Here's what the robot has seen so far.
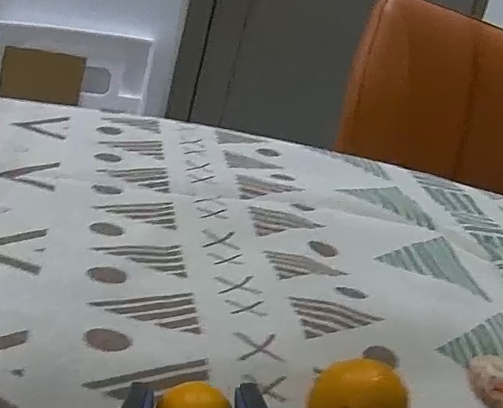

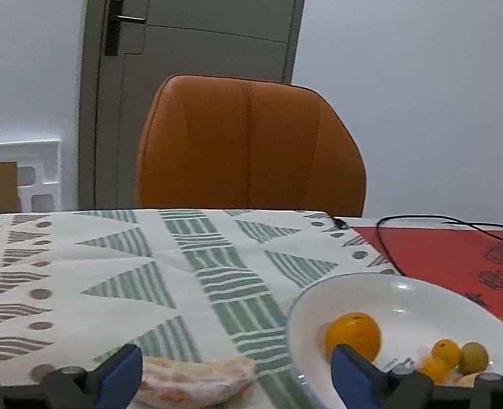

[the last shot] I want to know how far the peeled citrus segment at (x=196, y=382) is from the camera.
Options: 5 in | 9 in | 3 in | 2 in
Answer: 9 in
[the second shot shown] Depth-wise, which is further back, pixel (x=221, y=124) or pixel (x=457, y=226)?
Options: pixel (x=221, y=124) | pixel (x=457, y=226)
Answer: pixel (x=221, y=124)
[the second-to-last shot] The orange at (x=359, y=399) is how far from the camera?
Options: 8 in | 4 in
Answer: 8 in
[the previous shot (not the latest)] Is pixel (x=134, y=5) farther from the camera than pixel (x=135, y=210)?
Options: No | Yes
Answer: Yes
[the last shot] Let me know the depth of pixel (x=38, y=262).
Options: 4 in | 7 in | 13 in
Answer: 13 in
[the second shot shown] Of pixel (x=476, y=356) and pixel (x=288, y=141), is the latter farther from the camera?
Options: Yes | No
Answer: Yes
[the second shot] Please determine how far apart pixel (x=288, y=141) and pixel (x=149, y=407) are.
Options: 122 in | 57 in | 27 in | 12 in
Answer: 27 in
